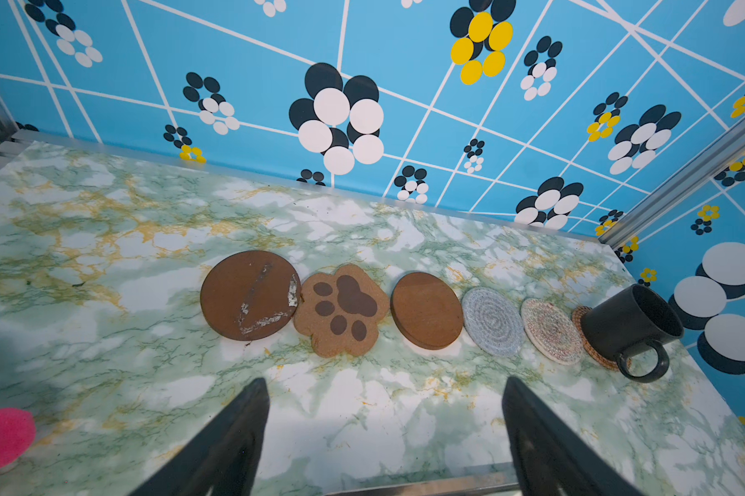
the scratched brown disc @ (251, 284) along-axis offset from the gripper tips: 22.4 cm
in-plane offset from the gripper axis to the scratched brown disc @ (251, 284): left: 16.1 cm and down: 12.3 cm
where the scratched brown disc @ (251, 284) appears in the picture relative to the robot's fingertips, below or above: above
